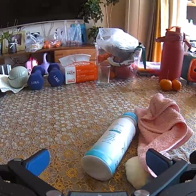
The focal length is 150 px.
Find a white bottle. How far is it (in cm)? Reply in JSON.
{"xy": [111, 143], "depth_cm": 22.3}
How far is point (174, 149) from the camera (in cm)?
25.7
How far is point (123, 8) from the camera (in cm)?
156.1
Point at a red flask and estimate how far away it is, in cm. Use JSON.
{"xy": [172, 54], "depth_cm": 52.9}
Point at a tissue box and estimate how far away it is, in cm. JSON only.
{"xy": [79, 70], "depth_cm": 55.3}
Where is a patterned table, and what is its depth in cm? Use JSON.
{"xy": [39, 124], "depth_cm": 34.2}
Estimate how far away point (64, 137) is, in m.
0.308
